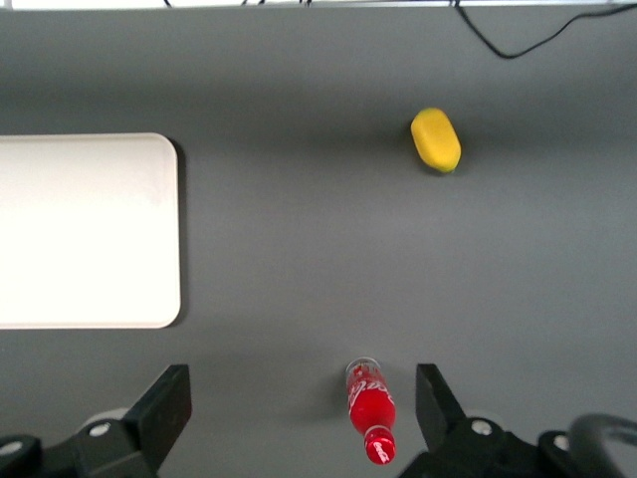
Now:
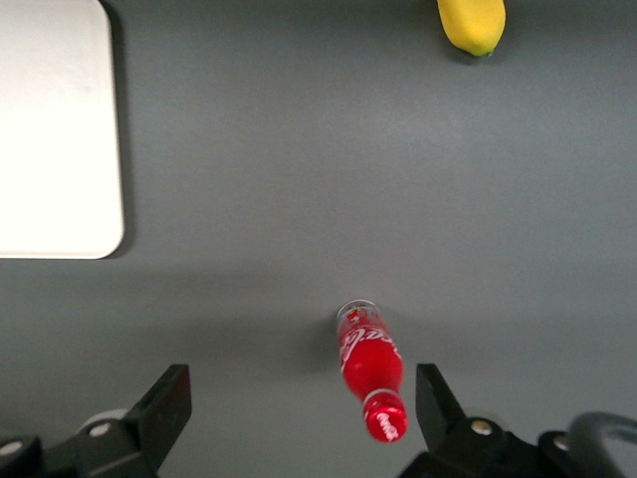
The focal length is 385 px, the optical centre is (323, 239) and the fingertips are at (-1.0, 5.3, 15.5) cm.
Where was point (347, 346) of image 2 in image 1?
[353, 394]
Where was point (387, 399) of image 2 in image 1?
[381, 432]
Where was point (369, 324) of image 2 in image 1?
[370, 377]
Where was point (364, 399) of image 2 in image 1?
[365, 433]
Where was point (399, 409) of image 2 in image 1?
[390, 440]
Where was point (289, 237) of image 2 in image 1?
[306, 308]
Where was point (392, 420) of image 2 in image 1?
[384, 448]
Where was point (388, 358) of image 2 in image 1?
[384, 404]
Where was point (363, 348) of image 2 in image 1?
[365, 395]
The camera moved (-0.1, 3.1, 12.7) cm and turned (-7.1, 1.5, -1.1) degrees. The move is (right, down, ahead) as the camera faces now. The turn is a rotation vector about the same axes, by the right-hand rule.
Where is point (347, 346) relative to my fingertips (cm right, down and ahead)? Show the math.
In image 1: (353, 394)
Lens distortion: small
With the camera's turn undone = (353, 394) rotated by (7.1, -1.5, 1.1) degrees = (339, 341)
Parallax in x = 339 - 347 = -8 px, too small to triangulate
Depth by eye ~ 32.8 cm
Right of the camera = (x - centre x) * depth / focal length = (347 - 323) * 32.8 / 385 = 2.0 cm
Down from the camera = (y - centre y) * depth / focal length = (346 - 239) * 32.8 / 385 = 9.1 cm
From the fingertips = (right, down, depth) - fingertips = (2.0, 9.1, 32.8) - (-1.0, 5.3, 15.5) = (3.0, 3.8, 17.3) cm
If I closed now, would that point be between the fingertips? no
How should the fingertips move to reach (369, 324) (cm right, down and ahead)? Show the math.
In image 1: (370, 377)
Lens distortion: small
With the camera's turn undone = (370, 377) rotated by (7.1, -1.5, 1.1) degrees = (356, 326)
Parallax in x = 356 - 369 = -13 px
Pixels from centre = 356 - 323 = 33 px
Depth = (focal length * move right - pixels from centre * move ahead) / parallax = (385 * (-0.1) - 33 * 12.7) / (-13) = (-38.5 - 419.1) / (-13) = -457.6 / (-13) = 35.2 cm
Right of the camera = (x - centre x) * depth / focal length = (369 - 323) * 35.2 / 385 = 4.2 cm
Down from the camera = (y - centre y) * depth / focal length = (324 - 239) * 35.2 / 385 = 7.8 cm
From the fingertips = (right, down, depth) - fingertips = (4.2, 7.8, 35.2) - (-1.0, 5.3, 15.5) = (5.2, 2.5, 19.7) cm
If I closed now, would that point be between the fingertips? no
